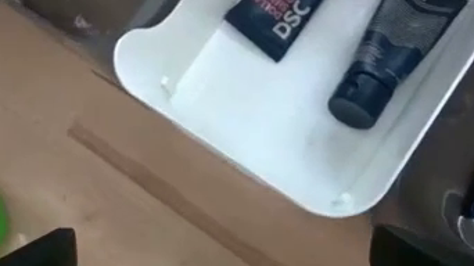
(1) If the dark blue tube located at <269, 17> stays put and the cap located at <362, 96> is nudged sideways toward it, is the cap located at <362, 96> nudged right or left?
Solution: left
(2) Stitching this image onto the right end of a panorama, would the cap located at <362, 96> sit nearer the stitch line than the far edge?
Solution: no
